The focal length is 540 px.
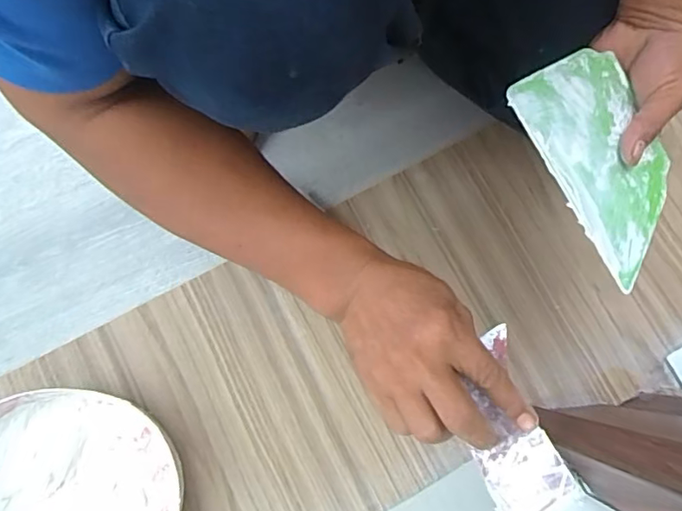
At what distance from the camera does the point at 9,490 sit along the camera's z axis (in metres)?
0.527

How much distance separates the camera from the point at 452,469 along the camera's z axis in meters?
0.528

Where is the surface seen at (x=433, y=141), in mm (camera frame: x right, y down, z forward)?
(105, -128, 597)

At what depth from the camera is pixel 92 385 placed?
21.78 inches

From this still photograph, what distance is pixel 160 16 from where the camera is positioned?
223mm

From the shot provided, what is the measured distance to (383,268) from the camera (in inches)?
14.56

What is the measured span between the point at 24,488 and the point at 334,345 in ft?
1.047

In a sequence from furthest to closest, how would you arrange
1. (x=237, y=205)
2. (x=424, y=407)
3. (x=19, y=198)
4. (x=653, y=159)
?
1. (x=19, y=198)
2. (x=653, y=159)
3. (x=237, y=205)
4. (x=424, y=407)

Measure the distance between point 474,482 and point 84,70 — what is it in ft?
1.559

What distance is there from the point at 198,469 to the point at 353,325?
0.278 metres

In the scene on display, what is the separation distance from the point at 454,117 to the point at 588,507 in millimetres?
412

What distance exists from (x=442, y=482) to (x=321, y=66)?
43.4cm

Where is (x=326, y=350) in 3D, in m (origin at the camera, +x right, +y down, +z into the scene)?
(-0.014, 0.097, 0.557)

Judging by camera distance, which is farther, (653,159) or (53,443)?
(53,443)

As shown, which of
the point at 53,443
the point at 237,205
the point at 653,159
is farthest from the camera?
the point at 53,443

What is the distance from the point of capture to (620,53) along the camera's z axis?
0.414 m

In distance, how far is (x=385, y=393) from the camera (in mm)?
342

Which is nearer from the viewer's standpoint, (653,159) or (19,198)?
(653,159)

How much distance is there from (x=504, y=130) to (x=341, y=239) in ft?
1.030

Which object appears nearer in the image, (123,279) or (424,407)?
(424,407)

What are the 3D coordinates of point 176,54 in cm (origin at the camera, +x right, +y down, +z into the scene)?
(-7.0, -8.7, 23.5)

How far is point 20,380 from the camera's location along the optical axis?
1.825 feet

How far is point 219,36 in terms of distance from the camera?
0.737 ft
